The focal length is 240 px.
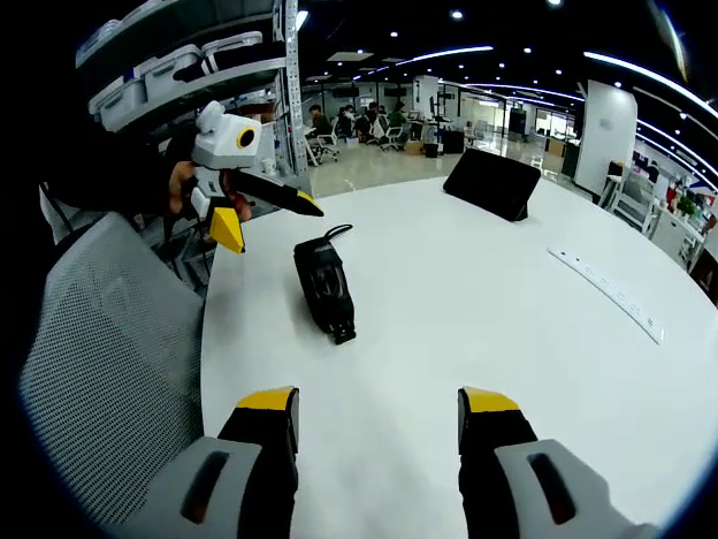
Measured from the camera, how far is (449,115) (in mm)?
4838

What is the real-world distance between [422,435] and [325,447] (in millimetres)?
83

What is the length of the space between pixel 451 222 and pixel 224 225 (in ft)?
1.336

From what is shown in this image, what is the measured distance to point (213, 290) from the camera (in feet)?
1.139

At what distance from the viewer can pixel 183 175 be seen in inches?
8.44

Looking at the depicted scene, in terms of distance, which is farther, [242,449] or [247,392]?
[247,392]

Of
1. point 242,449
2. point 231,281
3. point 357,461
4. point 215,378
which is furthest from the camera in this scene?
point 231,281

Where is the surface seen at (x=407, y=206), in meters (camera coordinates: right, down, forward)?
(0.109, -0.142, 0.529)

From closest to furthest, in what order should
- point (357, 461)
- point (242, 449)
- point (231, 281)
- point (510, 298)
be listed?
point (242, 449), point (357, 461), point (510, 298), point (231, 281)

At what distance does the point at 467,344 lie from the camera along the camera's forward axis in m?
0.235

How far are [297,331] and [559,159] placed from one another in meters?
6.199

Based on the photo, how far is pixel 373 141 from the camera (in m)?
5.206

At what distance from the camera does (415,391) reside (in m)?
0.202

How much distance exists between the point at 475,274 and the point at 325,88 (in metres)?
6.544

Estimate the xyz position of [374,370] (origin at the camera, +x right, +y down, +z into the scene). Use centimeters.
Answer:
(1.5, 9.9, 22.5)

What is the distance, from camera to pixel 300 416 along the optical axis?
189 millimetres

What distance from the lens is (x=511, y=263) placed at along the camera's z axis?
33.9 cm

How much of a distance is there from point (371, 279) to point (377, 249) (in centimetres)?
7.7

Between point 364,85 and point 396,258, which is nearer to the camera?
point 396,258

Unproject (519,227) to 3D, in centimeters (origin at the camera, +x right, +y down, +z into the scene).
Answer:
(34.0, -9.2, 43.4)

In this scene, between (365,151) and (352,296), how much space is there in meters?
5.430

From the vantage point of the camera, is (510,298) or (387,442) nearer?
(387,442)

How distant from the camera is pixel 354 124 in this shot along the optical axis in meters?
5.132
